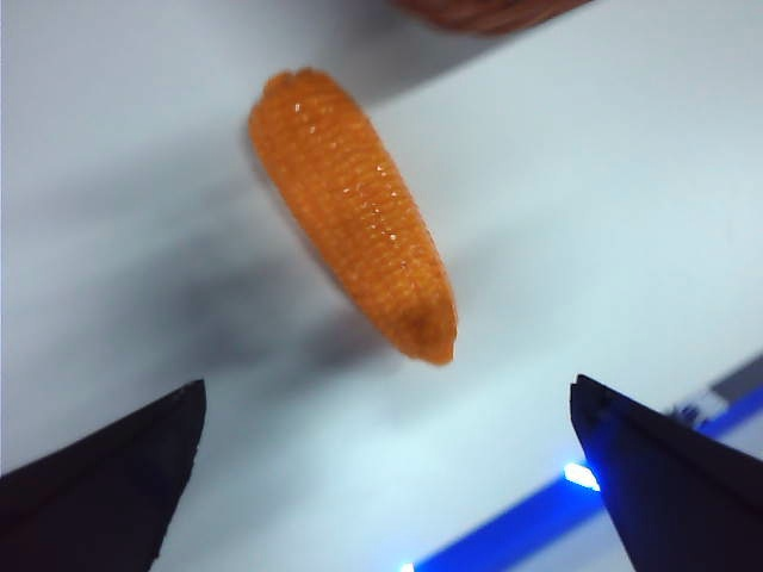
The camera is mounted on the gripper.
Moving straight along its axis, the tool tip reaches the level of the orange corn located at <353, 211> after 96 mm.
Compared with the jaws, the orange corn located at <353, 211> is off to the left.
